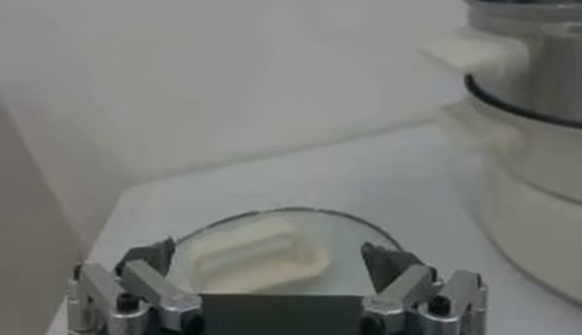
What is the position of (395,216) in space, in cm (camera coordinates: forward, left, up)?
(50.6, -10.7, -5.0)

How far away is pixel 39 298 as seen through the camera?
2.637 ft

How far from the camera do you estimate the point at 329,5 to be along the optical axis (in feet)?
2.037

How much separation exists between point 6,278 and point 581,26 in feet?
2.862

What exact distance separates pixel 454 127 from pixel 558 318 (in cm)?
15.2

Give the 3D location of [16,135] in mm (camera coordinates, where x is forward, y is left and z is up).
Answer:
(677, 414, 47)

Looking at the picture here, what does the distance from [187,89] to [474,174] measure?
1.274 ft

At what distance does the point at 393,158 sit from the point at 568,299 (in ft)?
0.921

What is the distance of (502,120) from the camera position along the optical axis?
0.337 m

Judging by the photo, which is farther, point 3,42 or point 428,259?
point 3,42

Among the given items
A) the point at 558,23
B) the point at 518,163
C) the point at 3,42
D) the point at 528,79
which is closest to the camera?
the point at 558,23

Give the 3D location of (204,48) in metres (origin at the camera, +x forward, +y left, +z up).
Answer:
(0.637, 0.120, 0.165)

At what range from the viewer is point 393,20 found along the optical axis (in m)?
0.633

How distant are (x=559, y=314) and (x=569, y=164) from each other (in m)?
0.119

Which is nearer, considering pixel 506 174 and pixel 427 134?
pixel 506 174

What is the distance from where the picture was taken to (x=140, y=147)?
69.3 centimetres

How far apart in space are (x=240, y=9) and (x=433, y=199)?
13.42 inches

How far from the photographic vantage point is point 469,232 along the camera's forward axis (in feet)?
1.520

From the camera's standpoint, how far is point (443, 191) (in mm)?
530

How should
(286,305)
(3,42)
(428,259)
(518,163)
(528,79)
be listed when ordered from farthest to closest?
(3,42), (428,259), (518,163), (528,79), (286,305)

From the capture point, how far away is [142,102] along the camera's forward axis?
66.5 cm

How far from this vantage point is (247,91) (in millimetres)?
665
